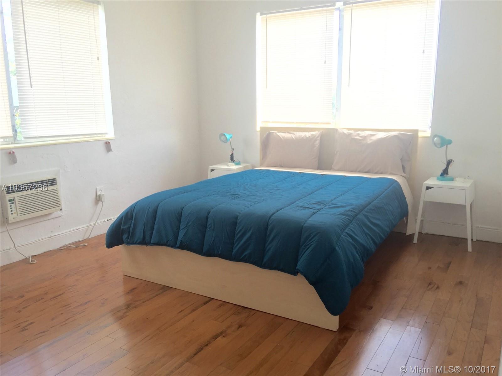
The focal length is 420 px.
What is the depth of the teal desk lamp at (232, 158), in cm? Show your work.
Edge pixels: (224, 132), (234, 165)
Real size: about 40.3 cm
Size in the image = sqrt((234 - 224)^2 + (165 - 132)^2) = 34 px
Distance from the camera = focal length * real size / size in the image = 420 * 40.3 / 34 = 497.8 cm
